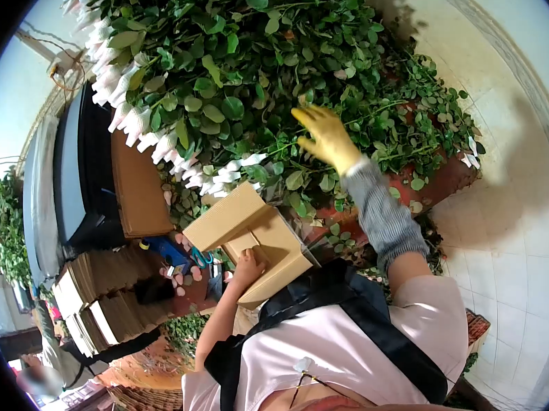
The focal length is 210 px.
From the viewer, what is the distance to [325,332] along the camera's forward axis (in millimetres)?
231

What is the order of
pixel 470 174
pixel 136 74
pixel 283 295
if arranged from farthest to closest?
pixel 470 174 → pixel 283 295 → pixel 136 74

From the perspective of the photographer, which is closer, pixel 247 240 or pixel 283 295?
pixel 283 295

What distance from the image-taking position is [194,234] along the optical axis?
508 mm

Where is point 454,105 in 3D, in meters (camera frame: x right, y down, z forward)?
(0.738, -0.423, 0.567)

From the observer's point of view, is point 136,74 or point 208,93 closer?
point 136,74

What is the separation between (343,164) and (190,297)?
696 millimetres

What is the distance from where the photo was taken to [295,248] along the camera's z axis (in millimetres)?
639

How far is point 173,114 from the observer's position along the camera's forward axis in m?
0.385

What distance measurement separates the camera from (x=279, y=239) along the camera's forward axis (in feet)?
2.161

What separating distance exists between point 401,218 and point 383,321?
0.757ft

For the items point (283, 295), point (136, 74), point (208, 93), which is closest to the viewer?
point (136, 74)

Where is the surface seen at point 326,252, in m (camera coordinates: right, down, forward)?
(0.164, 0.151, 0.653)

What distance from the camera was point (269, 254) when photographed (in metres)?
0.656

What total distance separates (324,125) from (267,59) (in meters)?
0.208

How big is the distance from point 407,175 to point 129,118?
822 mm

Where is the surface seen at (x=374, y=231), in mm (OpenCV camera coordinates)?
(207, 55, 404)

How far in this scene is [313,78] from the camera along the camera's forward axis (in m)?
0.478

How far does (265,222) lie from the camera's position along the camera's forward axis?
26.10 inches

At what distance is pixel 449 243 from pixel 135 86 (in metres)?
1.716

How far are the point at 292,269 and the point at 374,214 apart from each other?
23.6cm

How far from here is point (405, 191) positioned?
63.8 cm
